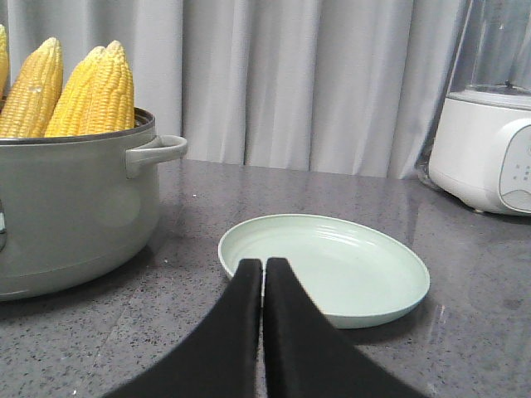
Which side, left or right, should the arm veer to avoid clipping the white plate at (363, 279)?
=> Left.
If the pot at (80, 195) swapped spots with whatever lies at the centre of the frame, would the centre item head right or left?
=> Left.
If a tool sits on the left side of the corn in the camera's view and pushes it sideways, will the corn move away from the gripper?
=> No.
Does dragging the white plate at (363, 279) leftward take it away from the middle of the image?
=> No.
